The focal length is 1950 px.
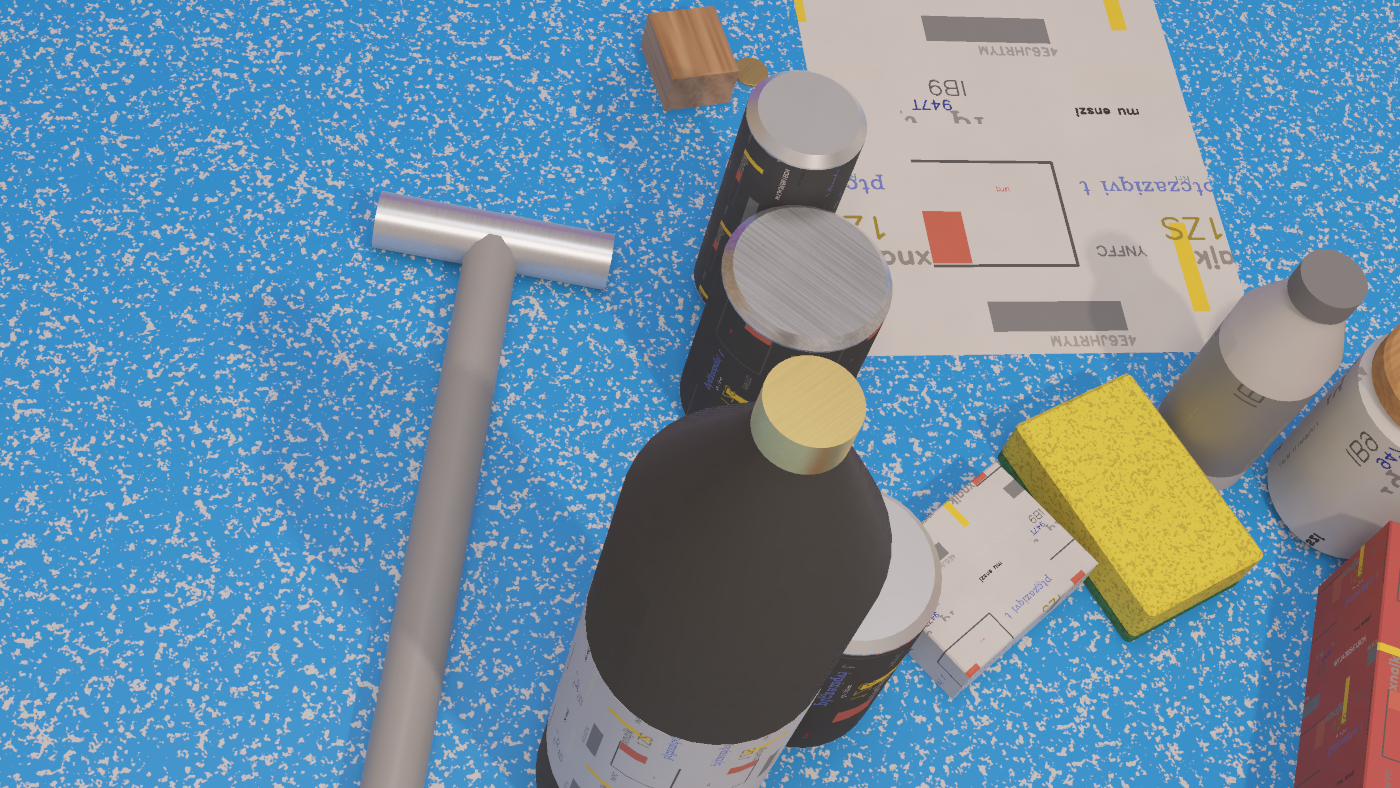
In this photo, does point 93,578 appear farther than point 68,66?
No

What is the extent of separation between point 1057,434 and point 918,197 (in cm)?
16.2

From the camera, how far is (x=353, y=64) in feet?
3.18

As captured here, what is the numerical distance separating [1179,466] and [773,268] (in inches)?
8.83

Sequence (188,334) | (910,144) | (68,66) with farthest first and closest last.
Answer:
(910,144) > (68,66) > (188,334)

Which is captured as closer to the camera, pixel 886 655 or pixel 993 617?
pixel 886 655

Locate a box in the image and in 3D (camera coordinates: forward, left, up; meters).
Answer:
(993, 576), at (0.857, -0.129, -0.080)

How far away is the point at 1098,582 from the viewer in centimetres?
88.2

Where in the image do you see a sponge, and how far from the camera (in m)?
(1131, 505), 0.883 m

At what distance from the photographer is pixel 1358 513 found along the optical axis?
0.89 meters

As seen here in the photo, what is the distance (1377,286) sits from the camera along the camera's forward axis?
101.8 centimetres

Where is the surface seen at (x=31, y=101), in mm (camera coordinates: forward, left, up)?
(922, 316, 138)

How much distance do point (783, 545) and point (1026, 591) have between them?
313 millimetres

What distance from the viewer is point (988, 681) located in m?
0.86

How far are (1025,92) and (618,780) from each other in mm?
494

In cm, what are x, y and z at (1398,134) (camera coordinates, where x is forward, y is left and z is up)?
(107.6, -38.6, 14.3)

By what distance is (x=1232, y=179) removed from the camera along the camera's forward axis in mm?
1037

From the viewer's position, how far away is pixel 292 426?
0.86 meters

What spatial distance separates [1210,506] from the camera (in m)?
0.89
